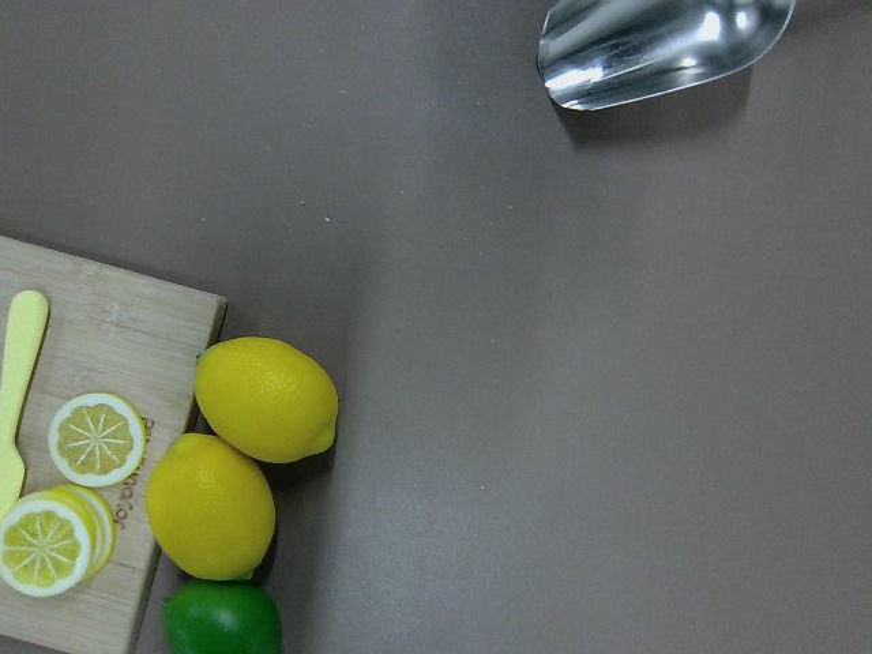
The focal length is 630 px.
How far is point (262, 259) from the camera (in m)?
0.41
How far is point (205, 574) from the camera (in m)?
0.36
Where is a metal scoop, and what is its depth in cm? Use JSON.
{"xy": [609, 53], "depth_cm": 39.4}
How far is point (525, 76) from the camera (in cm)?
41.2
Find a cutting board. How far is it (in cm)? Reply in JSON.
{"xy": [128, 333], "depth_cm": 39.3}
